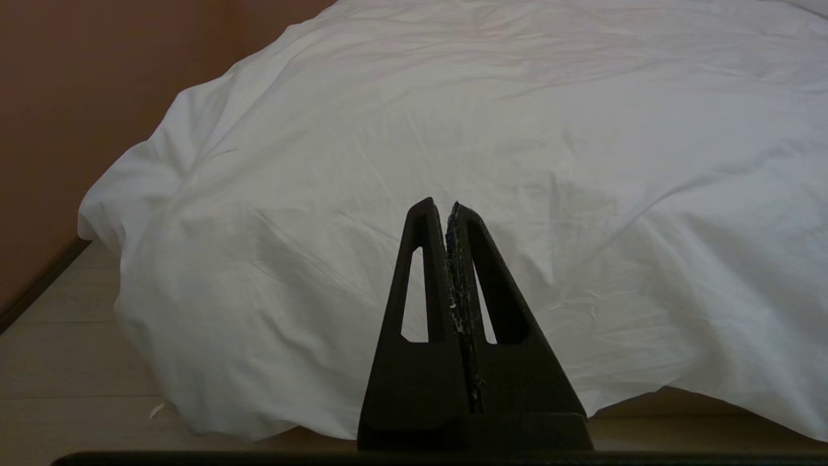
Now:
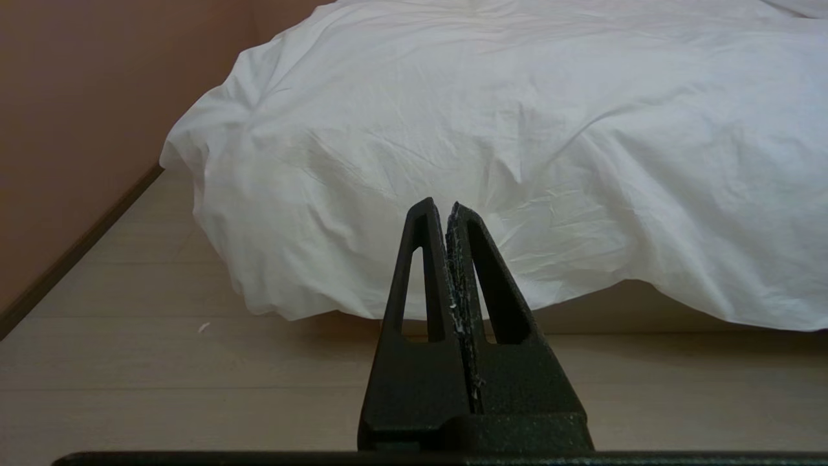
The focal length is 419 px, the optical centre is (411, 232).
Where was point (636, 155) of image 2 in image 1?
[715, 247]
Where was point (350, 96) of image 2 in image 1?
[317, 160]
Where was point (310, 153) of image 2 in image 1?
[260, 241]
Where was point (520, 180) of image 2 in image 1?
[552, 280]
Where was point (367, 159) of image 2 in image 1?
[339, 251]
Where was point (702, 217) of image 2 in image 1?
[799, 322]
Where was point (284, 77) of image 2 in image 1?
[229, 133]
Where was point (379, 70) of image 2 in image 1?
[357, 124]
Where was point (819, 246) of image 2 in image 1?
out of view
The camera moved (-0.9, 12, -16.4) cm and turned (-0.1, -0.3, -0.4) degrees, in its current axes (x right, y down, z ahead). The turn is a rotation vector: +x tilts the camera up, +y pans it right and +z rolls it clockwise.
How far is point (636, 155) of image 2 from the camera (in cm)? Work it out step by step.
In image 1: (715, 247)
Lens distortion: small
Corrected for the turn = (715, 247) rotated by (0.1, 0.3, 0.4) degrees = (718, 248)
Parallax in y = 248 - 155 = 93 px
Pixels from centre = 248 - 232 = 16 px
Depth = (focal length * move down - pixels from centre * move ahead) / parallax = (419 * 12 - 16 * (-16.4)) / 93 = (5028 - (-262.4)) / 93 = 5290.4 / 93 = 56.9 cm
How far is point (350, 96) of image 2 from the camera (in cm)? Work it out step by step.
In image 1: (317, 160)
Lens distortion: small
Corrected for the turn = (317, 160) rotated by (0.1, 0.3, 0.4) degrees = (320, 159)
Parallax in y = 159 - 96 = 63 px
Pixels from centre = 159 - 232 = -73 px
Depth = (focal length * move down - pixels from centre * move ahead) / parallax = (419 * 12 - (-73) * (-16.4)) / 63 = (5028 - 1197.2) / 63 = 3830.8 / 63 = 60.8 cm
